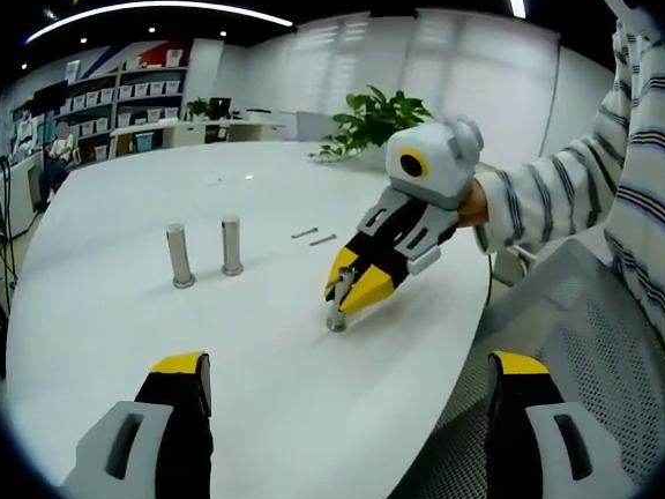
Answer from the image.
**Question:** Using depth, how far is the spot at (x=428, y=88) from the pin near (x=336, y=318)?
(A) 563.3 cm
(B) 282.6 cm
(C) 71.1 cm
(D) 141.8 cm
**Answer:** (B)

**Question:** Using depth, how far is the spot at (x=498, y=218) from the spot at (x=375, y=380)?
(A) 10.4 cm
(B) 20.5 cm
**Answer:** (B)

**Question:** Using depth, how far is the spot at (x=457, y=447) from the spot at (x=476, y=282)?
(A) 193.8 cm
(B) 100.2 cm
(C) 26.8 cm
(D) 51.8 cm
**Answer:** (C)

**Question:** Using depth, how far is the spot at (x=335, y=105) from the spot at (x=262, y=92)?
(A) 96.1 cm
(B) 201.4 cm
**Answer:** (B)

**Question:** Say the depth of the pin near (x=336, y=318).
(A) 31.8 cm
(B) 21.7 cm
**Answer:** (B)

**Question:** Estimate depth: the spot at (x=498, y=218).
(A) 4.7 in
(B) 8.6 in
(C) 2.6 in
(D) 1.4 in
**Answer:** (B)

